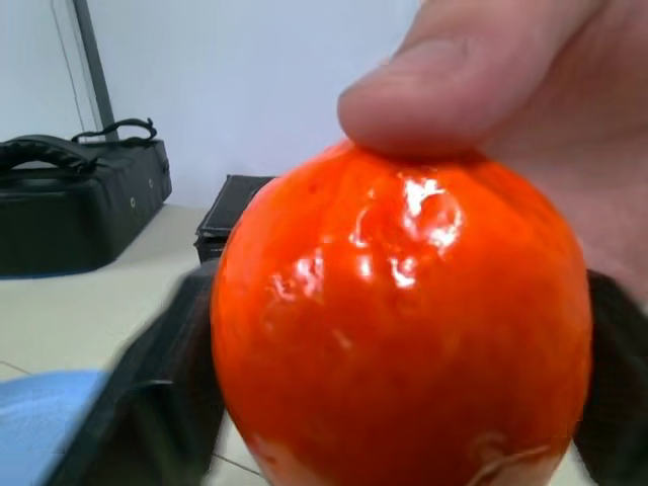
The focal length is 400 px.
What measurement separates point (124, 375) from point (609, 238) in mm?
100

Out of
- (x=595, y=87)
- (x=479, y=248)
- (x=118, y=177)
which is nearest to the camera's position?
(x=479, y=248)

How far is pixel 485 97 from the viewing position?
64mm

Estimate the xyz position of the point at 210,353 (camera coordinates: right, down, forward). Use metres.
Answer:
(-0.018, 0.018, 0.065)

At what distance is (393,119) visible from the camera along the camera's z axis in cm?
6.2

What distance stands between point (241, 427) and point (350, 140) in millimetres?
49

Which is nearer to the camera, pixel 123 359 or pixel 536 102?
pixel 123 359

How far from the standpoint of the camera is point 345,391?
0.05m

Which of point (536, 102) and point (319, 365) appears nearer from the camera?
point (319, 365)

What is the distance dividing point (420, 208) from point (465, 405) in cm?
2.8

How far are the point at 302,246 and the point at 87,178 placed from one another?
1.713 ft

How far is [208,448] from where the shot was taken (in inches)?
2.60

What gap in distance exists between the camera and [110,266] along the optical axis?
1.711ft

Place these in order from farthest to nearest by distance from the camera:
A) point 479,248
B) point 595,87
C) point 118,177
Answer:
point 118,177, point 595,87, point 479,248

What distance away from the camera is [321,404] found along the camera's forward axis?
0.06 m

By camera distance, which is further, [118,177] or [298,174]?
[118,177]

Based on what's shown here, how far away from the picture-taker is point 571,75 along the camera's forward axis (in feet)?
0.28

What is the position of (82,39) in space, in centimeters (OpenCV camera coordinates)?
(-50.5, -43.4, 84.4)

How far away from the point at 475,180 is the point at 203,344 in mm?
48

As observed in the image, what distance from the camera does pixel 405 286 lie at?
5.3cm

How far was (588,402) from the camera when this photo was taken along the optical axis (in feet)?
0.21

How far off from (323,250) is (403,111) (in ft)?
0.09

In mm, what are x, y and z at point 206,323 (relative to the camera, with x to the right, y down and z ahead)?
(-18, 13, 65)
